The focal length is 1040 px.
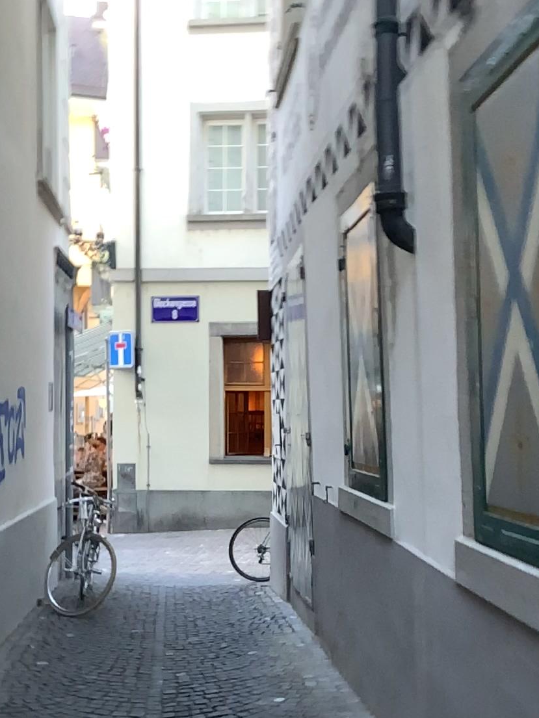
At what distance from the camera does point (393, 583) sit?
4522 mm

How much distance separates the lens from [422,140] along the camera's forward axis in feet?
12.9

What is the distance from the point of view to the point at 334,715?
486cm

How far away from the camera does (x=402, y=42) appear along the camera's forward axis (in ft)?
13.3

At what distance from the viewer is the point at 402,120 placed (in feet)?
13.7

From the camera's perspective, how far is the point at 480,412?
10.9 ft

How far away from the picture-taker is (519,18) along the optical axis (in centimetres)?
292

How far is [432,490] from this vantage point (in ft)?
13.0

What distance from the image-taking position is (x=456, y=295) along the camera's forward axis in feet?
11.7
